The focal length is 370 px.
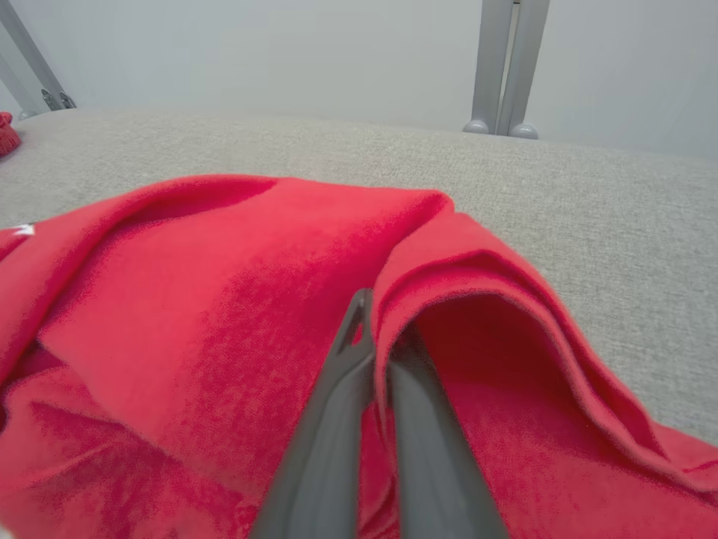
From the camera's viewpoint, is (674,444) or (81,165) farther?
(81,165)

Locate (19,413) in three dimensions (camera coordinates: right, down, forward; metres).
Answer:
(-0.092, 0.039, 0.098)

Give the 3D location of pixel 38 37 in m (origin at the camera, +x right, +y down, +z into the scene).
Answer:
(-0.688, -0.499, 0.764)

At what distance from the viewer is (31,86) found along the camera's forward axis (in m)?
0.794

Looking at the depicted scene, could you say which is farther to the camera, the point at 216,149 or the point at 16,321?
the point at 216,149

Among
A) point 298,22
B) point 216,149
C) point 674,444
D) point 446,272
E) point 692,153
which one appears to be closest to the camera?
point 446,272

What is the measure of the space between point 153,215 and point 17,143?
1.155 ft

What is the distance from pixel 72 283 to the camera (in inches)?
4.41

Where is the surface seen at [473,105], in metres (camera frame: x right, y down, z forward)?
(0.166, -0.238, 0.532)

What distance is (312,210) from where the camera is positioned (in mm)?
125

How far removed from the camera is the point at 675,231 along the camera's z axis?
0.180 meters

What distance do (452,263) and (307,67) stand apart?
0.604 metres

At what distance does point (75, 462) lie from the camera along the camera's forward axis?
0.098 meters

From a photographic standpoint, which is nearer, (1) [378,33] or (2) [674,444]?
(2) [674,444]

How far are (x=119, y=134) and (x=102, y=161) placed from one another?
55mm

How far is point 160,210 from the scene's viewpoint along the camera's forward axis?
125 millimetres

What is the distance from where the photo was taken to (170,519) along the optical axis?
0.103 meters

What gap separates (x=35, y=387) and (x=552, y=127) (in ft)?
1.948

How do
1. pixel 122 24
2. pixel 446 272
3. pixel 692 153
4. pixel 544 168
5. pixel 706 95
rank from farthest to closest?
pixel 122 24 → pixel 692 153 → pixel 706 95 → pixel 544 168 → pixel 446 272

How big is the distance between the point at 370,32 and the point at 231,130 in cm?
32.0

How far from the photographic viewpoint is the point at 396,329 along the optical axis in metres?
0.076

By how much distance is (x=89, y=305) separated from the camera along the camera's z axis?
4.16 inches

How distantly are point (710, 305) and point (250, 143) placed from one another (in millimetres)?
291
